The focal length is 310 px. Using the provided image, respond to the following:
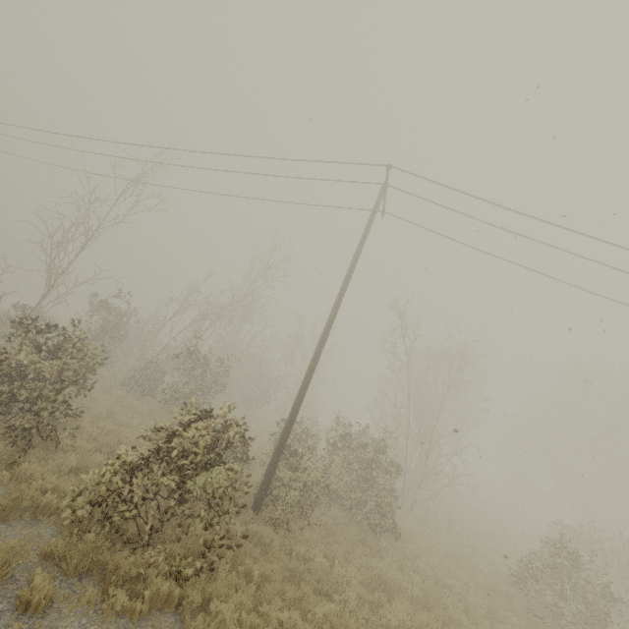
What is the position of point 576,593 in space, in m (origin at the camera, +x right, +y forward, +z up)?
(8.35, 10.02, -8.88)

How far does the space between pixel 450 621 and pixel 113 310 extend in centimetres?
2022

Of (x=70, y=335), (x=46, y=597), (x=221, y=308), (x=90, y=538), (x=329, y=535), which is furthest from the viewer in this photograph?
(x=221, y=308)

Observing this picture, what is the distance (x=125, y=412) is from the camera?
45.0 ft

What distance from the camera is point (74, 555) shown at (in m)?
5.14

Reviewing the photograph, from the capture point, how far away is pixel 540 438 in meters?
34.1

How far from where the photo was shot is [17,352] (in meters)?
8.38

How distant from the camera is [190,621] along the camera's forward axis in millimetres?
4973

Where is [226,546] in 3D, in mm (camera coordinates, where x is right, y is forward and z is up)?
(-1701, 6082, -4495)

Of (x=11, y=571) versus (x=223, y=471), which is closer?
(x=11, y=571)

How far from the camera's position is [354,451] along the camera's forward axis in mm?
12719

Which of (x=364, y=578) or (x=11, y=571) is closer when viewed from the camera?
(x=11, y=571)

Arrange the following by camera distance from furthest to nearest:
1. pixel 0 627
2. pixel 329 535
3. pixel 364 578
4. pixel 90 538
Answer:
pixel 329 535, pixel 364 578, pixel 90 538, pixel 0 627

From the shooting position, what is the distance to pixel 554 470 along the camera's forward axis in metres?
31.2

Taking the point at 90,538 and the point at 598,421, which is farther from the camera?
the point at 598,421

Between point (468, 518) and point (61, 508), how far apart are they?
20.7 m

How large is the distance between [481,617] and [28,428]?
43.6 ft

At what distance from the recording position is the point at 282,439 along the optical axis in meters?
9.70

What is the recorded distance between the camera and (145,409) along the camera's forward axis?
14.9 metres

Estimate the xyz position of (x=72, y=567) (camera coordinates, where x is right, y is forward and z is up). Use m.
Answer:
(-3.88, 5.04, -4.05)

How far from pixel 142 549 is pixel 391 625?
5.54 meters

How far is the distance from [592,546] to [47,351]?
23595 millimetres
